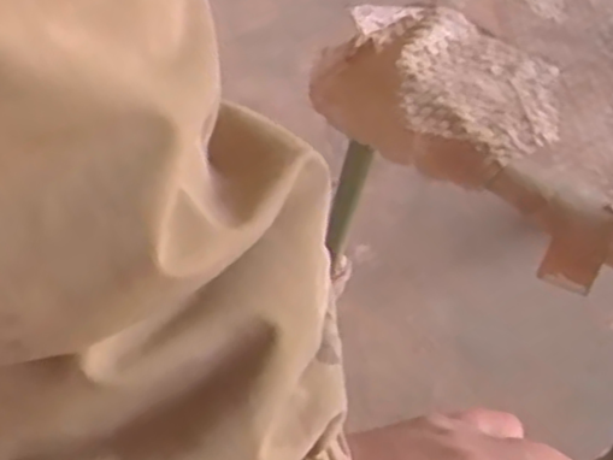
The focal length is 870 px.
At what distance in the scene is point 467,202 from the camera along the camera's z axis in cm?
105.3

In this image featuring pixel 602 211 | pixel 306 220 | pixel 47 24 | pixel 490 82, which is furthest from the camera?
pixel 490 82

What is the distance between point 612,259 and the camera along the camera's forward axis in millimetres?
593

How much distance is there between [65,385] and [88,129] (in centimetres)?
5.6

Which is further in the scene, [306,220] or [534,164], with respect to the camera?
[534,164]

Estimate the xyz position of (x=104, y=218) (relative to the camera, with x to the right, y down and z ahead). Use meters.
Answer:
(-0.036, -0.002, 0.156)

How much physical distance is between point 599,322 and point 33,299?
3.097 ft

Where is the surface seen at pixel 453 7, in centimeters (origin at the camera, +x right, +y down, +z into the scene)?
(11.6, -17.5, 67.9)

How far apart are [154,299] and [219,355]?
24 millimetres

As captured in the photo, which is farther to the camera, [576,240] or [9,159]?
[576,240]

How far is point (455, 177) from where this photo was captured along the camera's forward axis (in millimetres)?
632

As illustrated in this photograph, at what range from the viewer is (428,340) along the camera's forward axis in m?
1.021

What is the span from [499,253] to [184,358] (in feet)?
2.966

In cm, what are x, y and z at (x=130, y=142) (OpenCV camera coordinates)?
(-3.1, -1.5, 15.3)

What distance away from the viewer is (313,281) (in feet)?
0.633

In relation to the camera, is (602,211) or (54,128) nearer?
(54,128)

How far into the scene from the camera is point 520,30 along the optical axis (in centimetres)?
67.4

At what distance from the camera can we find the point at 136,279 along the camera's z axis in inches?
6.28

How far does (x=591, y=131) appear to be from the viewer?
0.612 meters

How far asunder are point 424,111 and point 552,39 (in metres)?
0.126

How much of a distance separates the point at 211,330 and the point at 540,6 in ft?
1.873

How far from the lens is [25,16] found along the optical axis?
13.8 centimetres

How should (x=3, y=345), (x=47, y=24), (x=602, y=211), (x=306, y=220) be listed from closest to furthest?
1. (x=47, y=24)
2. (x=3, y=345)
3. (x=306, y=220)
4. (x=602, y=211)
